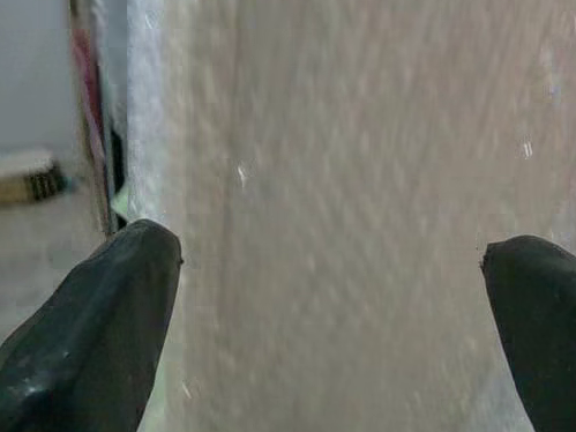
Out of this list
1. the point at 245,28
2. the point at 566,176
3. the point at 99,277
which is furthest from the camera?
the point at 566,176

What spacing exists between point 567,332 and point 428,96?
0.340 feet

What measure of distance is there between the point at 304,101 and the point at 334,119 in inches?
0.47

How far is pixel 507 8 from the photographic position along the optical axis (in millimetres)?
157

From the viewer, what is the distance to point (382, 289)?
18.5 centimetres

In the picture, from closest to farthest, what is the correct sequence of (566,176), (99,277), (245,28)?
(99,277) < (245,28) < (566,176)

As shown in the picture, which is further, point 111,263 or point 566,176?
point 566,176

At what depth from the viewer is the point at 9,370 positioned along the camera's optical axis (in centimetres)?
5.7

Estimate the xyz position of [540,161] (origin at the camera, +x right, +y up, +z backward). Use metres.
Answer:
(0.107, 0.023, -0.197)

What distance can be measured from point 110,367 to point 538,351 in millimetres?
71

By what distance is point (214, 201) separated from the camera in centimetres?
14.8

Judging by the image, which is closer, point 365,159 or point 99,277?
point 99,277

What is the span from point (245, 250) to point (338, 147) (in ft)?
0.152

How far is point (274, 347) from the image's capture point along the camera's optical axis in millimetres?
182

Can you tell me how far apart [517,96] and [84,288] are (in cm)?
16.8

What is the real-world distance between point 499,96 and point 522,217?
2.47 inches

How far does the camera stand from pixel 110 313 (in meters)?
0.065

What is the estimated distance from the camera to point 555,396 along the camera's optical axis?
75 mm

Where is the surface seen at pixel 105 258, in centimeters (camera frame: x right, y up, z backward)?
(-3.0, -0.7, -7.8)

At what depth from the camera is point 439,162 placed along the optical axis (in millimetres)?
171

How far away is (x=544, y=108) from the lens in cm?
18.5

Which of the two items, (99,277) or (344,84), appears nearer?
(99,277)

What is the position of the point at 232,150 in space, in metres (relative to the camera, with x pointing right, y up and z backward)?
(-0.017, 0.020, -0.142)
